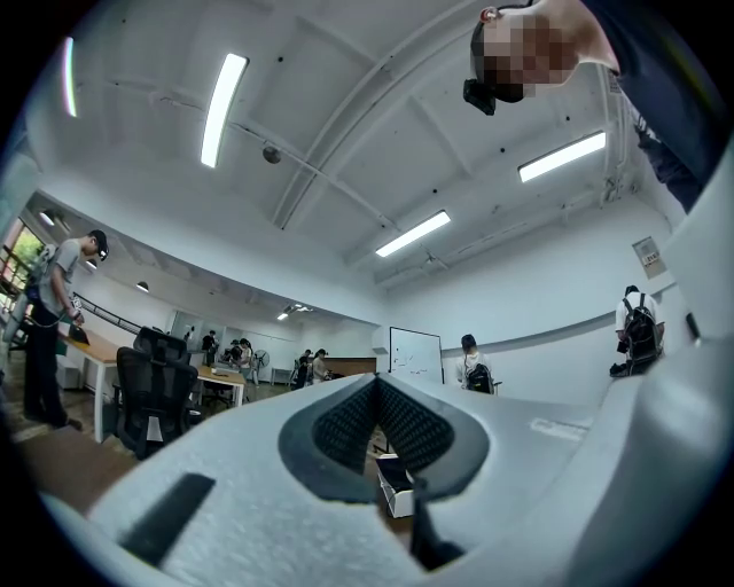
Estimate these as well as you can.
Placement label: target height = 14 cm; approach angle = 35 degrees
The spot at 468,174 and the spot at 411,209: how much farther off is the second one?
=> 69 cm
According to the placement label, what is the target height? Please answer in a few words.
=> 14 cm
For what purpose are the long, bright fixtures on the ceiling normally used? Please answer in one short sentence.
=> They are normally used to illuminate a room.
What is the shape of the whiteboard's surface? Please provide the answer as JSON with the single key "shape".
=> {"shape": "rectangular"}
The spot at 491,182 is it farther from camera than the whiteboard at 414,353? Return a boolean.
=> false
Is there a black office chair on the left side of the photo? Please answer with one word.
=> Yes
